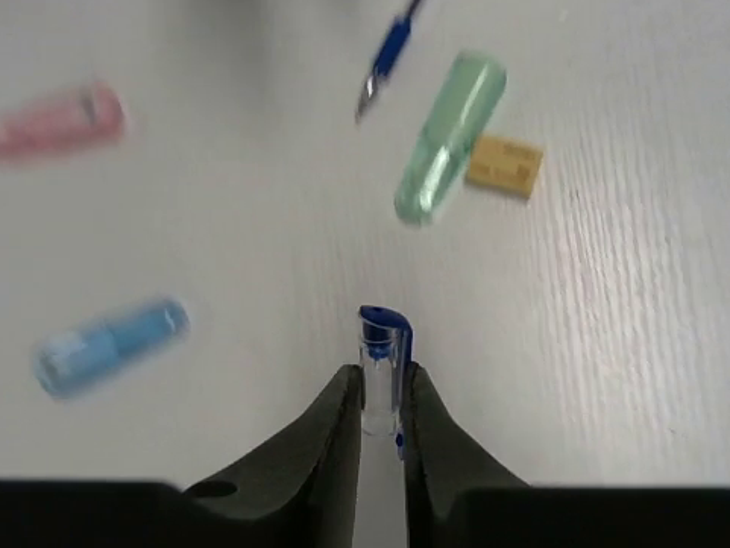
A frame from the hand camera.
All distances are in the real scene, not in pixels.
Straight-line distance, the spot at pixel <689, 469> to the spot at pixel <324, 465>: 23 cm.
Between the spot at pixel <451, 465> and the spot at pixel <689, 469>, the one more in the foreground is the spot at pixel <451, 465>.
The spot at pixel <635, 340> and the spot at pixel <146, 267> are 25 cm apart.
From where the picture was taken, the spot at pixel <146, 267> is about 33 cm away.
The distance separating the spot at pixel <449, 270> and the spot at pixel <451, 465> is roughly 21 cm.
